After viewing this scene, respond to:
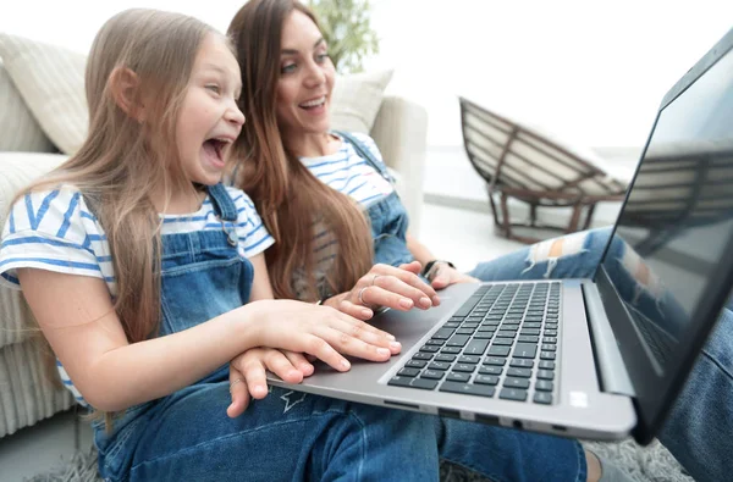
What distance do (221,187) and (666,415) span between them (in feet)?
1.98

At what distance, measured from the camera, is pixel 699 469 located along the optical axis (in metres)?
0.42

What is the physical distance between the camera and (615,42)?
243 cm

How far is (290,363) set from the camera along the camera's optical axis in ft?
1.34

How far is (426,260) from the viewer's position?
99cm

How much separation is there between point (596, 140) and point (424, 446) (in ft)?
8.90

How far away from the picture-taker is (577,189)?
6.88 ft

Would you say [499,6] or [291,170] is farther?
[499,6]

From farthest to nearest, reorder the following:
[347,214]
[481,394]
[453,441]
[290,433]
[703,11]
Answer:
[703,11] > [347,214] > [453,441] > [290,433] > [481,394]

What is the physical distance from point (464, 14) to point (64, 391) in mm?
3135

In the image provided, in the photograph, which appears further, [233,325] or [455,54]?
[455,54]

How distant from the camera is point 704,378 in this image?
41 cm

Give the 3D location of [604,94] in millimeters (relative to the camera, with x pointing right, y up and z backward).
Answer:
(1312, 809, -2543)

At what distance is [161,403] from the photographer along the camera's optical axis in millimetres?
494

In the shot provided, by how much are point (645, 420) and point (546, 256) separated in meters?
0.55

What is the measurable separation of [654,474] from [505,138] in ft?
5.62

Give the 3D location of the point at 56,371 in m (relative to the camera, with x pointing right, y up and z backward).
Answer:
(-0.48, -0.20, -0.71)

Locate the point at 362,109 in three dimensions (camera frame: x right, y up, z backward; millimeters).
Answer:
(-13, 402, -1403)

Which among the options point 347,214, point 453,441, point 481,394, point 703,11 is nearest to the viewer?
point 481,394

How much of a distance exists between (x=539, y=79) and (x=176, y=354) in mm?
2849

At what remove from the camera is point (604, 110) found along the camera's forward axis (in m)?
2.58

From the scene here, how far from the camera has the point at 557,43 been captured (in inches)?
104

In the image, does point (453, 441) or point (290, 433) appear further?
point (453, 441)
